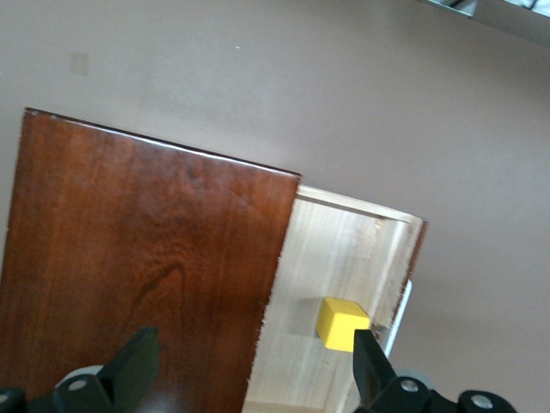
<question>What's the depth to the spot at pixel (521, 381) in m?</question>
<answer>About 0.656 m.</answer>
<question>Between the spot at pixel (223, 240) and the spot at pixel (87, 148), how far is it in m?</question>
<answer>About 0.150 m.</answer>
<question>So how far away from us is the spot at pixel (223, 240) in this picture in m?</question>
<answer>About 0.329 m.</answer>
<question>How far does the spot at pixel (62, 359) lie from the point of view of this shot in m?</question>
<answer>About 0.330 m.</answer>
<question>What's the range from the camera to the spot at pixel (339, 375) in m?</question>
<answer>About 0.466 m.</answer>
<question>what depth is the spot at pixel (222, 281) at
[m]</question>
<answer>About 0.336 m.</answer>
<question>The spot at pixel (217, 364) or the spot at pixel (87, 148): which one is farther away from the camera?</question>
<answer>The spot at pixel (217, 364).</answer>
<question>How far is it from the spot at pixel (62, 359) over to the spot at pixel (222, 281) in m?</question>
<answer>About 0.177 m.</answer>
